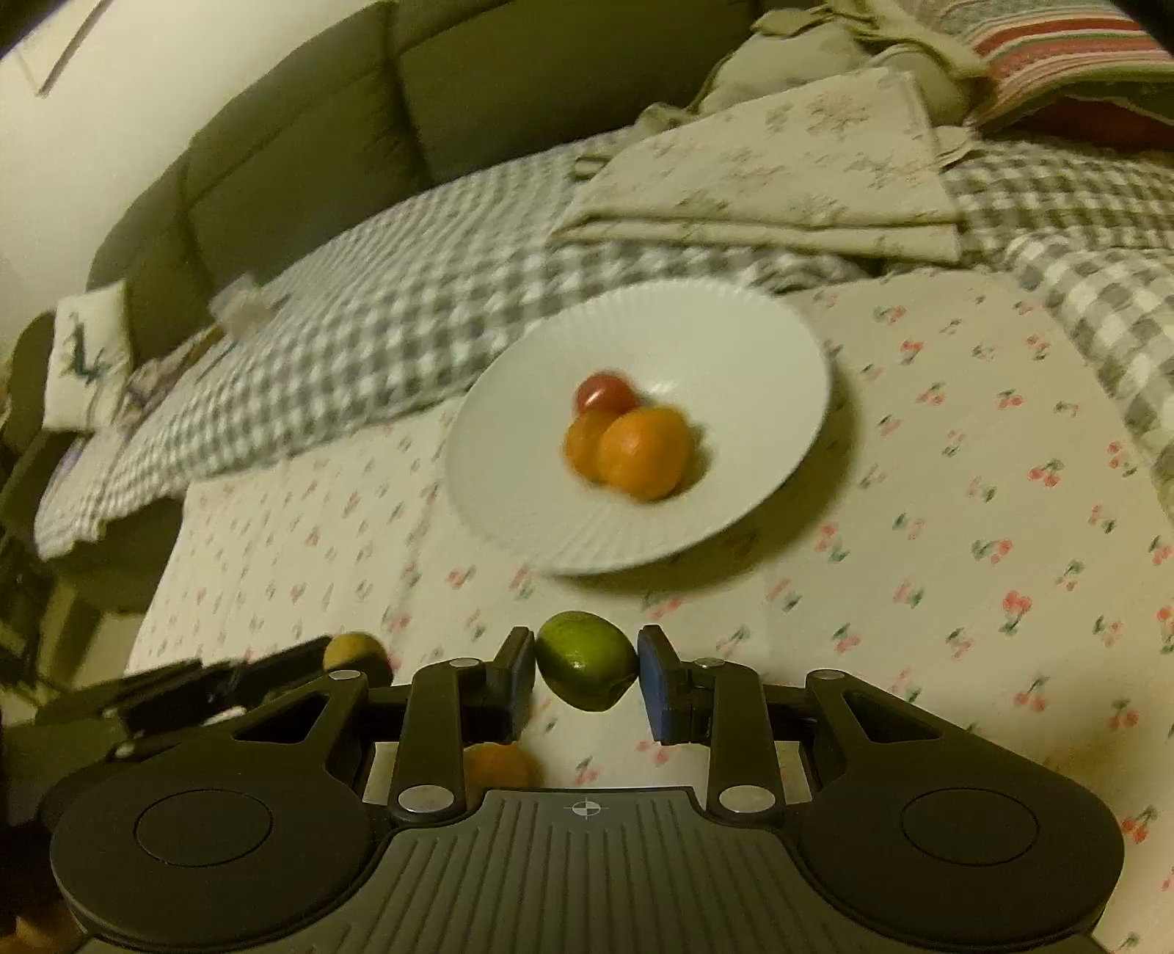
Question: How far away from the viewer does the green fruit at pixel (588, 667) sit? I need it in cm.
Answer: 12.7 centimeters

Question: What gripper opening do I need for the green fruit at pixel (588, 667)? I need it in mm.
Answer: 26 millimeters

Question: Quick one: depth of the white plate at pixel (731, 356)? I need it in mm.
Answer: 291 millimeters

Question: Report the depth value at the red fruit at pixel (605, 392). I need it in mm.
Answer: 294 millimeters

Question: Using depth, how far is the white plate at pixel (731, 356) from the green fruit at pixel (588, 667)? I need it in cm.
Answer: 22.0 centimeters

